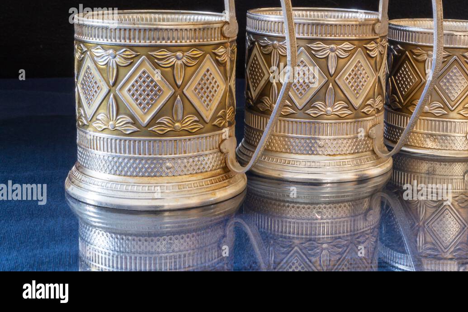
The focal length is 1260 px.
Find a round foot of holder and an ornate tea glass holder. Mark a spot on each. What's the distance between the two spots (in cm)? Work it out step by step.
Round foot of holder: pixel (152, 190), depth ≈ 55.6 cm
Ornate tea glass holder: pixel (162, 106), depth ≈ 55.3 cm
Gap in the image plane ≈ 3.7 cm
Depth gap = 55.6 − 55.3 = 0.3 cm
Straight-line distance = √(gap in the image plane² + depth gap²) = √(3.7² + 0.3²) = 3.7 cm
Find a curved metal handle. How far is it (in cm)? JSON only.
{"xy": [288, 68], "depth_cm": 55.2}
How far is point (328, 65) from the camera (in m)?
0.599
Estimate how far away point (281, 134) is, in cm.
61.1
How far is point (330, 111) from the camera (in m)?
0.604
